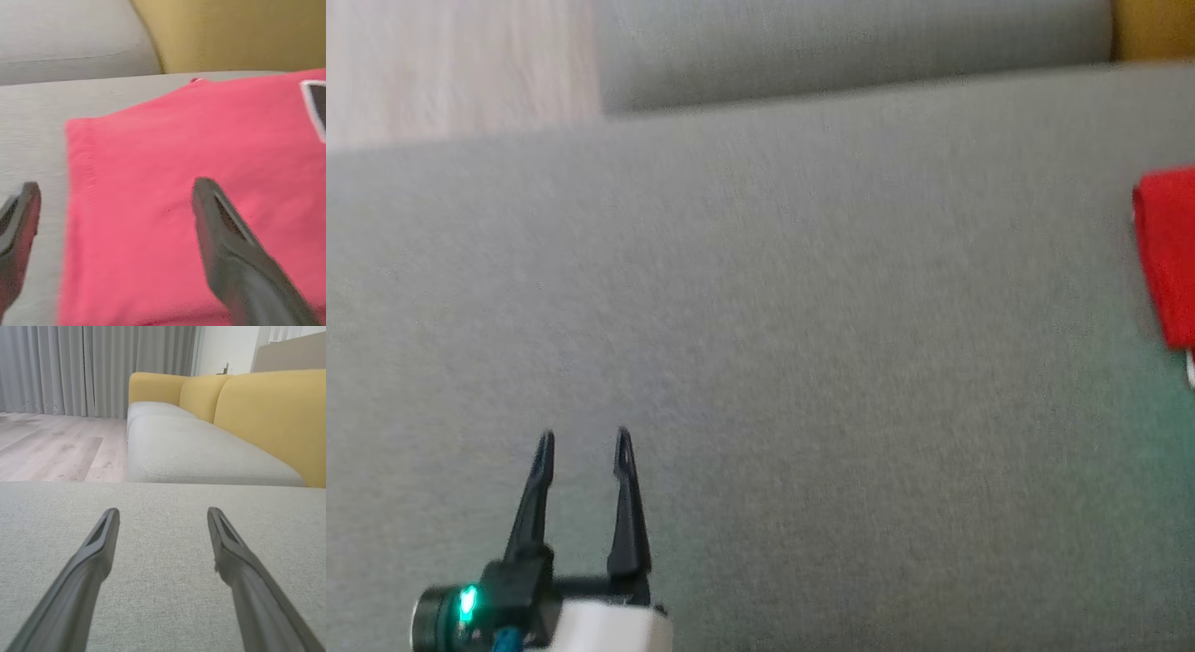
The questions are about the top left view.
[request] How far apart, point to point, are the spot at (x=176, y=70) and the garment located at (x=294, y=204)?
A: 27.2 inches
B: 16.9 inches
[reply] B
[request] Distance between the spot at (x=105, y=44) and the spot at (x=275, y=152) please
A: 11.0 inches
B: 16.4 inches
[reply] B
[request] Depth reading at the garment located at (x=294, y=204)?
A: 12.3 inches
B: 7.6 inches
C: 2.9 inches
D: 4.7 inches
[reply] B
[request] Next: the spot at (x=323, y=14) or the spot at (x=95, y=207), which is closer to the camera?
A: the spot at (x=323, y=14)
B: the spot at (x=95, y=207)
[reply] B
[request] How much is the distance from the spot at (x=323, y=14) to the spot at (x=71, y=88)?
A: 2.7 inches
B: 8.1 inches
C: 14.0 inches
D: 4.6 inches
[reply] C
